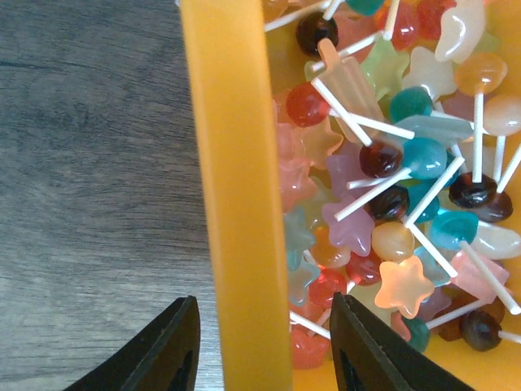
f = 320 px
> What are the camera-frame x, y, z coordinates of the candy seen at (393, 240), in centimeters? The axes are x forward, y left, z up.
11.0, -4.5, -1.5
